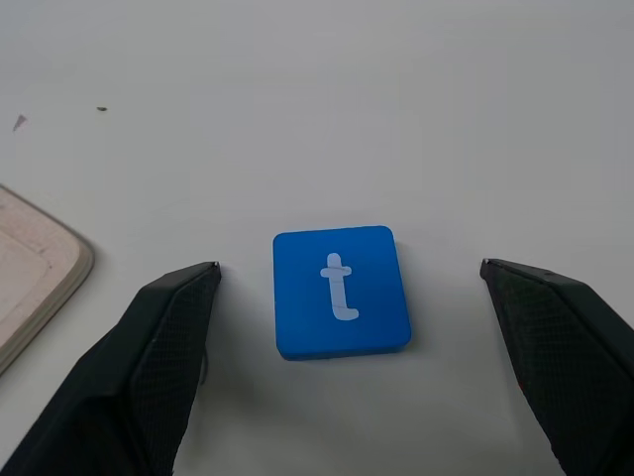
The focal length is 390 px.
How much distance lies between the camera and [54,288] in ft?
0.362

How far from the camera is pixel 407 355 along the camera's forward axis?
0.108m

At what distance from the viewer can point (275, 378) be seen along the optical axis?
104mm

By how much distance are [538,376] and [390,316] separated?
0.110 ft

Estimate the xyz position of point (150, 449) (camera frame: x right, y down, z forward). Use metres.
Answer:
(-0.025, 0.033, 0.061)

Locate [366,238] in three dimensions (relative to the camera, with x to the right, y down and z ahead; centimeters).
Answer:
(1.5, 0.0, 10.7)

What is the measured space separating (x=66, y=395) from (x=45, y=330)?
0.068 meters

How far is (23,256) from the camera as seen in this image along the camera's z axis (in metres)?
0.119

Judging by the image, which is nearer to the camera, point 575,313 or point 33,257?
point 575,313

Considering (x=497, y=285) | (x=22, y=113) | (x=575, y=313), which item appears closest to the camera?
(x=575, y=313)

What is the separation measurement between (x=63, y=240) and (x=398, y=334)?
0.104 m

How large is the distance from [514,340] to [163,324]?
0.243 feet

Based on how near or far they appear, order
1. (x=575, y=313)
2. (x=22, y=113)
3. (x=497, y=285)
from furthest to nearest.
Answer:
(x=22, y=113)
(x=497, y=285)
(x=575, y=313)

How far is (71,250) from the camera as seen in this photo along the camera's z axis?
0.119 metres

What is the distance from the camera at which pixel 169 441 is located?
0.225ft

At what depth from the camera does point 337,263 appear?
4.09 inches

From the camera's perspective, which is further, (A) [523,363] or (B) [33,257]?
(B) [33,257]

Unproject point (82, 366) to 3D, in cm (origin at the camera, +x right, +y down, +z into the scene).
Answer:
(-3.5, 2.0, 6.0)

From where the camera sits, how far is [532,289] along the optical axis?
0.256ft

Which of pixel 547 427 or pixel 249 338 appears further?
pixel 249 338

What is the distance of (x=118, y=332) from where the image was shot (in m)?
0.064

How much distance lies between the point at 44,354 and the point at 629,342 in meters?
0.133

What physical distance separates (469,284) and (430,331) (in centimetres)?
1.9
